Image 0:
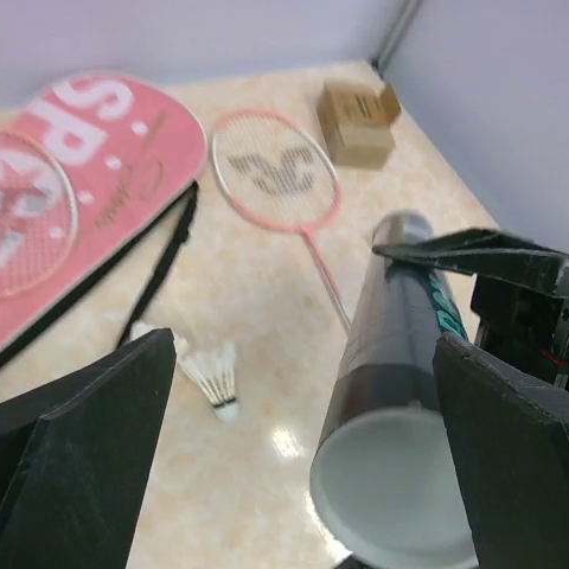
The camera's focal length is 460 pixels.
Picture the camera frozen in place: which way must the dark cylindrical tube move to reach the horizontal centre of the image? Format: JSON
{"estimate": "left"}

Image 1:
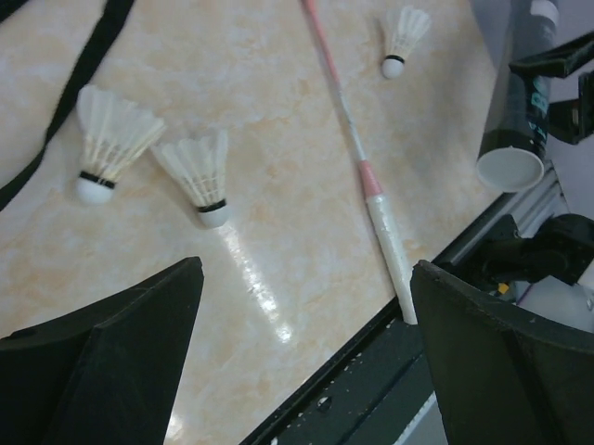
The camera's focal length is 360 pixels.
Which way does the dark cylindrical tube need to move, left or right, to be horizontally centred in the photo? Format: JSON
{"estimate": "left"}

